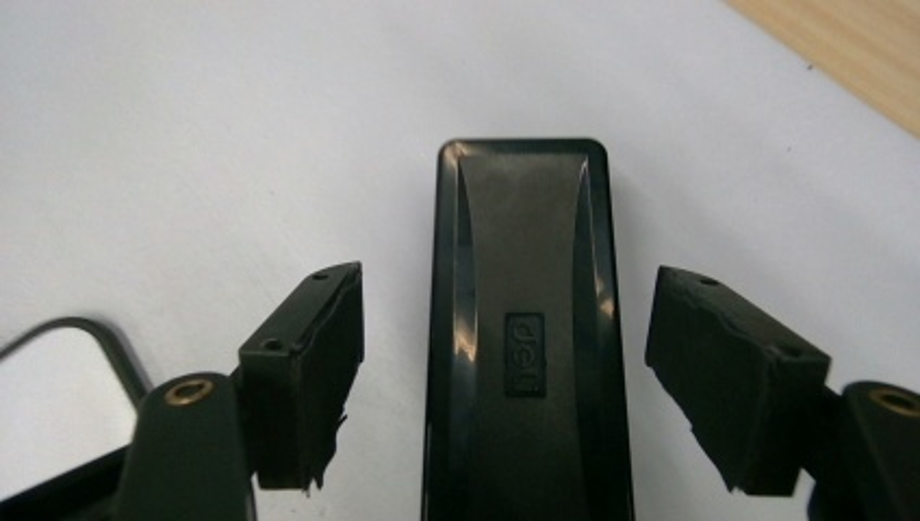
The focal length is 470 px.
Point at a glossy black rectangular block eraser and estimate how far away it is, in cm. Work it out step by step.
Location: (526, 415)
Edges: (430, 329), (619, 329)
Apparent span = 619 − 430 = 189 px
Actual span ≈ 4.7 cm
Depth = focal length × actual span / apparent span = 470 × 4.7 / 189 = 11.7 cm
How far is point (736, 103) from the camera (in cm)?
16.8
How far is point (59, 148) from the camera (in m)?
0.184
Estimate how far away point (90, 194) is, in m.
0.176
